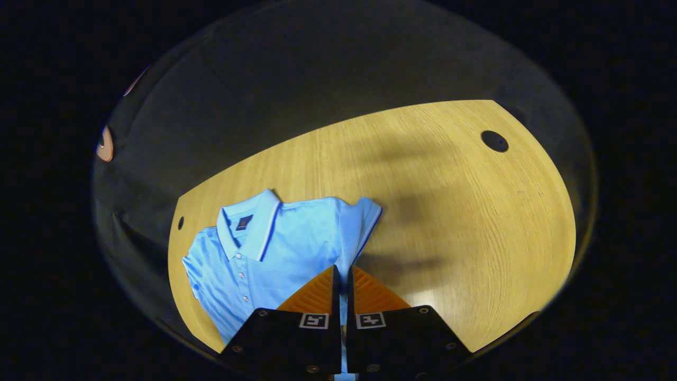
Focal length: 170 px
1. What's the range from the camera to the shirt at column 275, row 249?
22.9 cm
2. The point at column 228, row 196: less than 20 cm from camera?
no
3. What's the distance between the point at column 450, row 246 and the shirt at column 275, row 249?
23.2 cm
